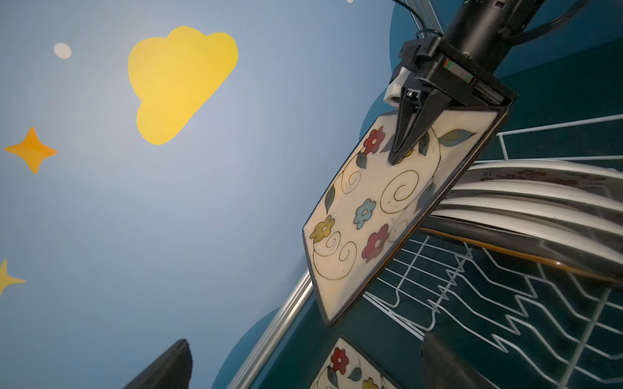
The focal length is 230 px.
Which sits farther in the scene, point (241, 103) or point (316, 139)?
point (316, 139)

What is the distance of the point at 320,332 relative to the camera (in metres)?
0.504

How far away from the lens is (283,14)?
531 millimetres

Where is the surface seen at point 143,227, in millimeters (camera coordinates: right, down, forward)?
(-321, 60, 418)

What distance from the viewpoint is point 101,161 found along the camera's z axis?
390 mm

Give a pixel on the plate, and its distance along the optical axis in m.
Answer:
[366,216], 0.264 m

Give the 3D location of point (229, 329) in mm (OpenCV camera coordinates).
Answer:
(-189, 292, 497)

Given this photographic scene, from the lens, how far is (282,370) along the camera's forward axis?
50.6 cm

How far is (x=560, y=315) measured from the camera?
28.0 centimetres

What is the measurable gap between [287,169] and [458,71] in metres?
0.393

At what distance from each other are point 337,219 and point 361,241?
78 mm

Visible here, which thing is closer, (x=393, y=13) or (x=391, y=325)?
(x=391, y=325)

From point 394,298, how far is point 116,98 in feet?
2.005

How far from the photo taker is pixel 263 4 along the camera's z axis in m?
0.510

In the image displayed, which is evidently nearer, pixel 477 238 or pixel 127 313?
pixel 477 238

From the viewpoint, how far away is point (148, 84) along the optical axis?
0.420 metres

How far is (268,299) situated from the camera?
1.756 feet

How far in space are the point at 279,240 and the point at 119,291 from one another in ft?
1.057
